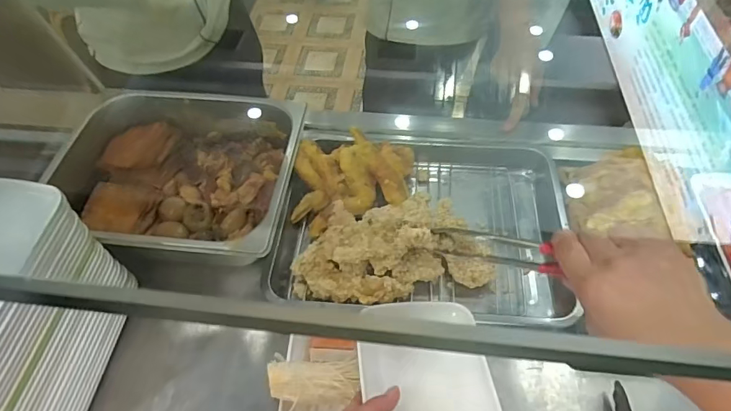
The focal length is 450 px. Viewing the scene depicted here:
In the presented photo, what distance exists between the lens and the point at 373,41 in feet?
3.602

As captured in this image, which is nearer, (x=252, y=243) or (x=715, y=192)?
(x=252, y=243)

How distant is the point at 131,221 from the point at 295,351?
28.6cm

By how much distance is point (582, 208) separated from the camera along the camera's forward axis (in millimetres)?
591

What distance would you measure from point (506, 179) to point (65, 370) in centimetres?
60.3

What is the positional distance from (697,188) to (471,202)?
34.3 cm

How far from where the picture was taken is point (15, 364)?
393 millimetres

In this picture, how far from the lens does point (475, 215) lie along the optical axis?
26.28 inches

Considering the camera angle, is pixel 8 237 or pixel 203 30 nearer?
pixel 8 237

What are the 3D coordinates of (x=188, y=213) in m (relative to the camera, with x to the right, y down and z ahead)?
(-0.239, 0.011, 0.608)

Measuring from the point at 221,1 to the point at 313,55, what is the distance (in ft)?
4.195

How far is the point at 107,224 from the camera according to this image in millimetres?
588

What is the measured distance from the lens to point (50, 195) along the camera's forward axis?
0.434 m

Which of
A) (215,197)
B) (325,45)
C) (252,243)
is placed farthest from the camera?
(325,45)

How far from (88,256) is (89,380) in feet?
0.442

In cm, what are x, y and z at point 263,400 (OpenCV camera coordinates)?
(-11.3, 21.6, 50.0)

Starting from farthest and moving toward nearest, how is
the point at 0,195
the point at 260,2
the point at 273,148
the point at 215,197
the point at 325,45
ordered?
the point at 260,2
the point at 325,45
the point at 273,148
the point at 215,197
the point at 0,195

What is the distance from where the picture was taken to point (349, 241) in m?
0.575

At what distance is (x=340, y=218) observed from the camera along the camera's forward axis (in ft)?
1.928

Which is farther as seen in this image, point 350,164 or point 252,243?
point 350,164

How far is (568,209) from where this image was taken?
1.976 ft

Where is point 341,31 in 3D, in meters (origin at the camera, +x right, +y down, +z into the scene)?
(-0.113, -0.821, 2.127)

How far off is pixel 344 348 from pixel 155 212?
32.4cm
